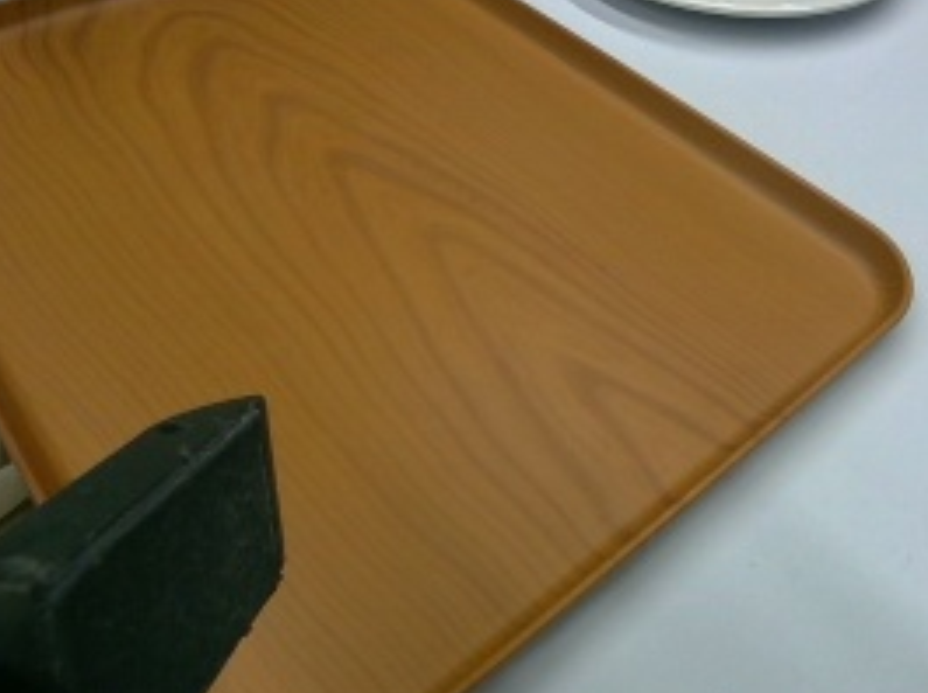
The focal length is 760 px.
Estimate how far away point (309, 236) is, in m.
0.28
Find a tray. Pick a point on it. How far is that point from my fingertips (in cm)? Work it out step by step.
Where the fingertips would meet: at (640, 418), depth ≈ 11.2 cm
Tray: at (278, 176), depth ≈ 29.5 cm
Ahead = object depth − fingertip depth = 29.5 − 11.2 = 18.3 cm
Right of the fingertips ≈ -12.6 cm
Down from the fingertips ≈ -8.3 cm
Distance = √(ahead² + right² + down²) = √(18.3² + (-12.6)² + (-8.3)²) = 23.7 cm
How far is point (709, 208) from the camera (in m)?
0.29
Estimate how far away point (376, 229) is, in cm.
27.9
